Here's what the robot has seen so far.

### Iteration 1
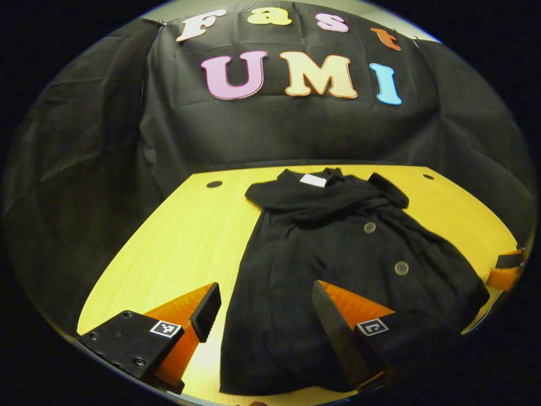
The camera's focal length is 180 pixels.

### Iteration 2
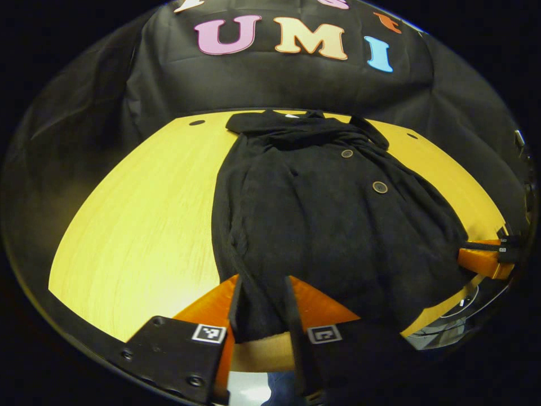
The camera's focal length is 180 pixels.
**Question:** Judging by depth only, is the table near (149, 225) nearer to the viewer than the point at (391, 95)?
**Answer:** yes

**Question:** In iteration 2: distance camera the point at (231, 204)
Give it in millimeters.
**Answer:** 192

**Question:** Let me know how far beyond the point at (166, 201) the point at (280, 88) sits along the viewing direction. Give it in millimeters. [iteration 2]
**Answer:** 431

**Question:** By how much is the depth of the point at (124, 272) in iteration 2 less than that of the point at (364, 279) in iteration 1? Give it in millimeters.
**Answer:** 60

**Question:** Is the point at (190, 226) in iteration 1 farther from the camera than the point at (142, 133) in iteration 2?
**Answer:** no

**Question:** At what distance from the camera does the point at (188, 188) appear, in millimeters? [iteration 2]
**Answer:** 223

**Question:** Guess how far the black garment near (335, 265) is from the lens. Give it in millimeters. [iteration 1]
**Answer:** 211

